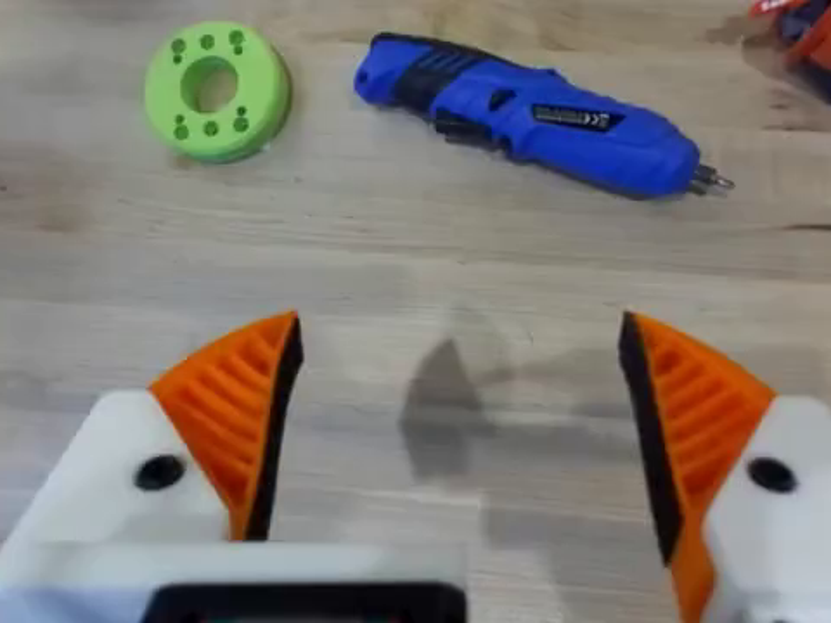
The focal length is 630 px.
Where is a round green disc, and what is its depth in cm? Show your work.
Position in the image: (220, 135)
Edge pixels: (146, 91), (289, 91)
Size in the image = 289 - 146 = 143 px
True size ≈ 9.0 cm
Distance = focal length * true size / size in the image = 630 * 9.0 / 143 = 39.7 cm
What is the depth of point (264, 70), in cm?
39.1
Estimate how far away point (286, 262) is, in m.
0.398
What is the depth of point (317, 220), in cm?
39.9
